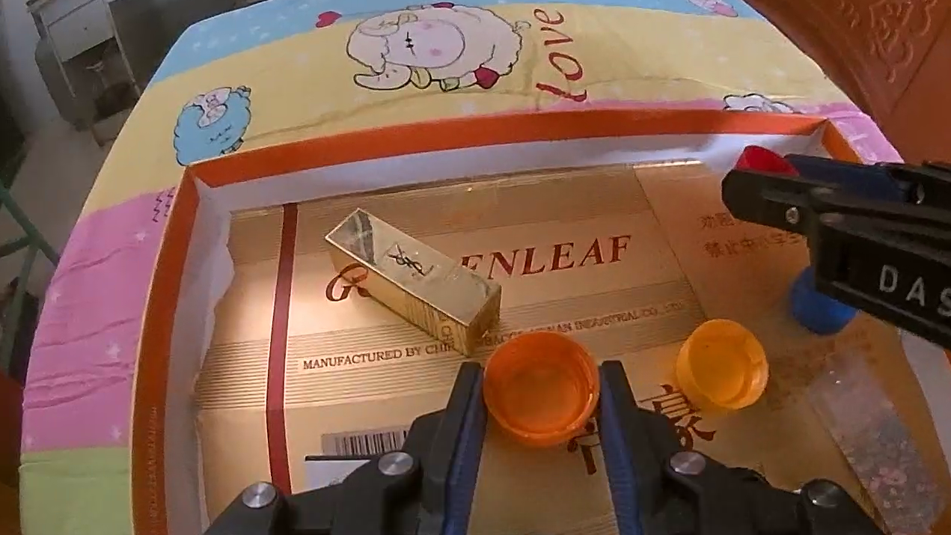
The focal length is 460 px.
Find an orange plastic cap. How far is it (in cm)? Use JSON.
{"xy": [541, 377], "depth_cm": 11.6}
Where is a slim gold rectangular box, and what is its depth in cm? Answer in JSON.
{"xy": [412, 279], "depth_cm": 13.4}
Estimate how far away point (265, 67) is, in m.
0.231
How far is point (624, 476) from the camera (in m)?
0.077
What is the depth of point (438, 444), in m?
0.080
